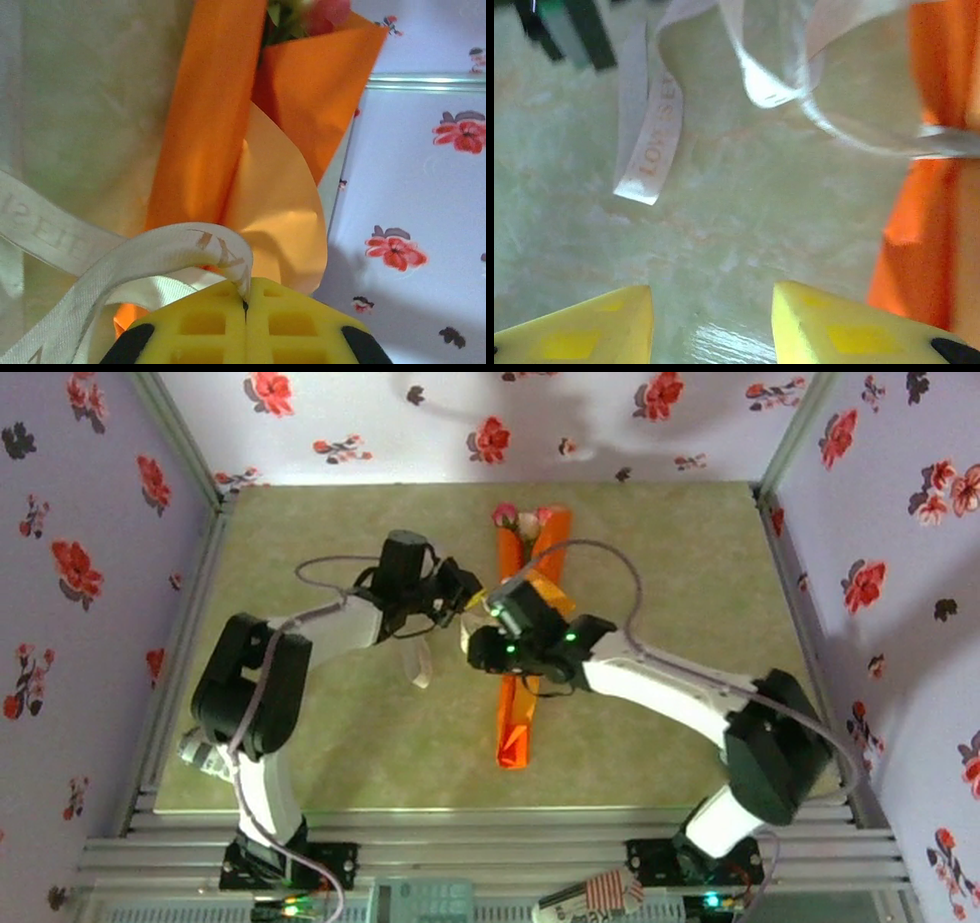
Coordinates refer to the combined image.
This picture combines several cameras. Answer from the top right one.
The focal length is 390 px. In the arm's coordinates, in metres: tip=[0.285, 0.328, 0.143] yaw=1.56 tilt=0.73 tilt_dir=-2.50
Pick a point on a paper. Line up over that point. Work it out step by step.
Paper: at (944, 238)
Spot straight below the gripper: (829, 243)
Error right in the picture ≈ 0.051 m
Error up in the picture ≈ 0.010 m
Picture right, in the arm's axes = (cos(yaw), sin(yaw)) = (cos(1.56), sin(1.56)) = (0.011, 1.000)
Picture up, in the arm's axes = (-sin(yaw), cos(yaw)) = (-1.000, 0.011)
Move = error right × picture right + error up × picture up = 0.051 × (0.011, 1.000) + 0.010 × (-1.000, 0.011) = (-0.009, 0.051) m
Goal = tip + move = (0.285, 0.328) + (-0.009, 0.051) = (0.276, 0.379) m
Length of the move = √((-0.009)² + 0.051²) = 0.052 m
Lined up before moving (within 0.02 m)? 0.052 ≥ 0.02, so no
